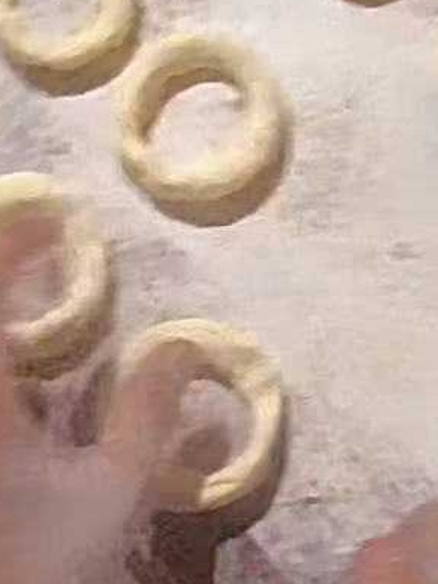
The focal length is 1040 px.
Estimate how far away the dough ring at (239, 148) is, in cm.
39.1
